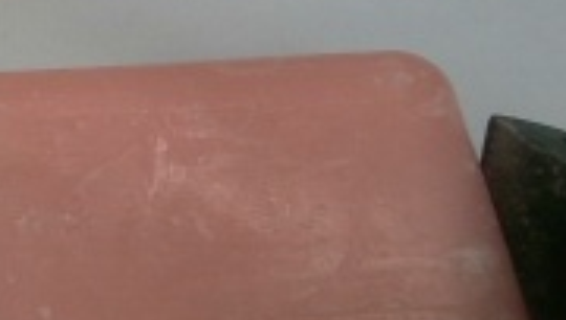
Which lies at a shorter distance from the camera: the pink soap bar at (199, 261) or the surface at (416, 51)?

the pink soap bar at (199, 261)

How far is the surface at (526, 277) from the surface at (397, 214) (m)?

around 0.018 m

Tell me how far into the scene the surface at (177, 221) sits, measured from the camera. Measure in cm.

around 7.6 cm

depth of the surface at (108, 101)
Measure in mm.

around 80 mm

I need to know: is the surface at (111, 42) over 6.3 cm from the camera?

yes

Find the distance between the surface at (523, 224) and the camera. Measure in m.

around 0.090 m

